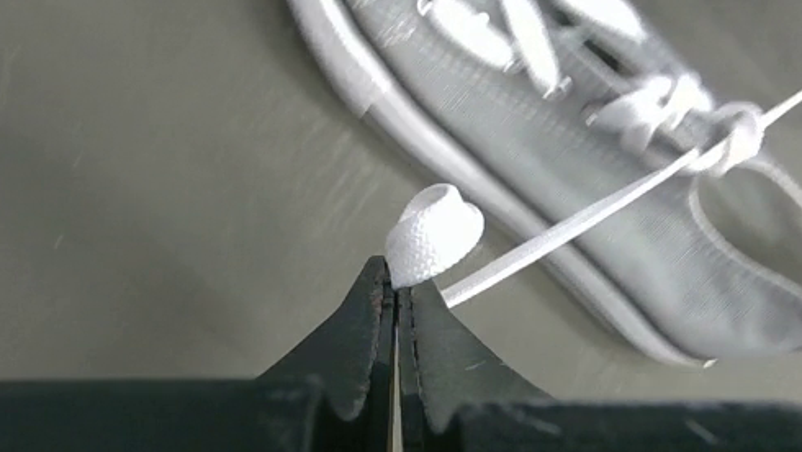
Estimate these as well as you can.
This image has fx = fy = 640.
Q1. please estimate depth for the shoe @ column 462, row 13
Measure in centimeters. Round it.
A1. approx. 19 centimeters

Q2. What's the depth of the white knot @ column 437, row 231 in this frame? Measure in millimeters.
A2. approx. 117 millimeters

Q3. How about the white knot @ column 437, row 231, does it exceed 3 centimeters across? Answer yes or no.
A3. no

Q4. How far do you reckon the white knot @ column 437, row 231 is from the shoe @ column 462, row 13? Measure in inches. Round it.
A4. approx. 4 inches

